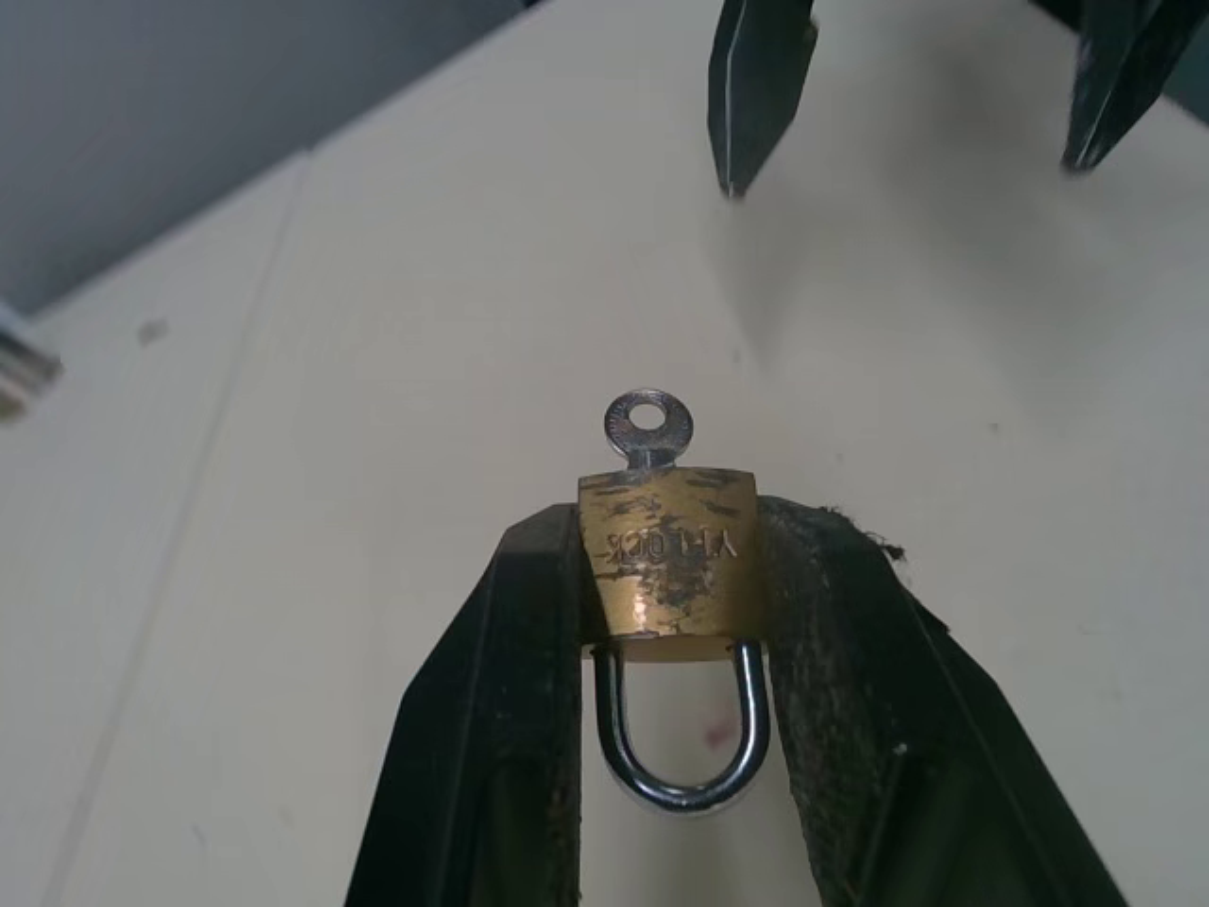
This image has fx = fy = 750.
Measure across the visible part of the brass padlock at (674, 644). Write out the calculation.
Real size ≈ 5.5 cm
Edges: (666, 393), (680, 812)
Apparent size = √((680 − 666)² + (812 − 393)²) = 419 px
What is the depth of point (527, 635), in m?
0.069
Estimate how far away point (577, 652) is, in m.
0.069
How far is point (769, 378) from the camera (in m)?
0.219
